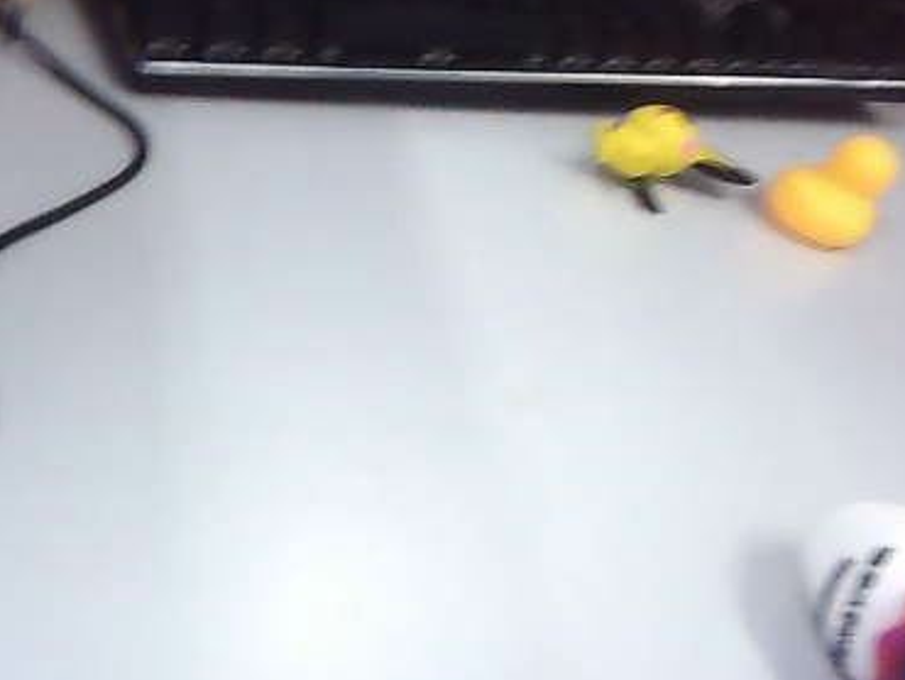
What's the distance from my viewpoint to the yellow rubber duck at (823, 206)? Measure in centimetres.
roughly 47.0 cm
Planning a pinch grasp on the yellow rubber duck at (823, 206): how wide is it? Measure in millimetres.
roughly 37 mm
